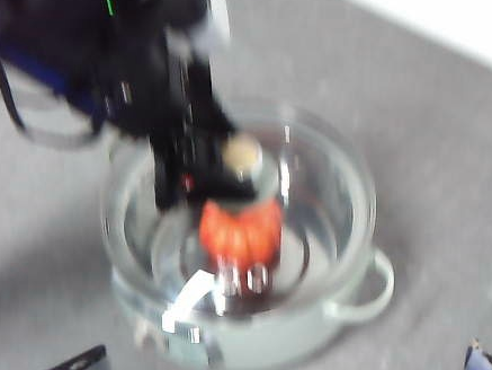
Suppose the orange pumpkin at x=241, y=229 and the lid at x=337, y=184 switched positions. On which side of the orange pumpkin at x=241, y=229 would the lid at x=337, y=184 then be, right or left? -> Left.
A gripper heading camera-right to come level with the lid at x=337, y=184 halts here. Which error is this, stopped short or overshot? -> Stopped short.
